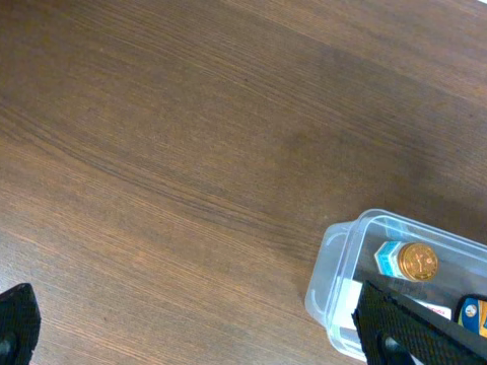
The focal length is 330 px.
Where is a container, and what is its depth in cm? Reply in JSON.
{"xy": [343, 262], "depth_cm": 30.1}
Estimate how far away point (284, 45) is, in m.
0.429
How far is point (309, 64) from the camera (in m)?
0.427
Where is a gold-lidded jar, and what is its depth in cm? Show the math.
Pixel: (417, 254)
Edges: (398, 262), (437, 262)
Apparent size = 437 − 398 = 39 px
Actual size ≈ 4.2 cm
Distance = focal length × actual size / apparent size = 330 × 4.2 / 39 = 35.5 cm
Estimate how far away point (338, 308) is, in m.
0.285
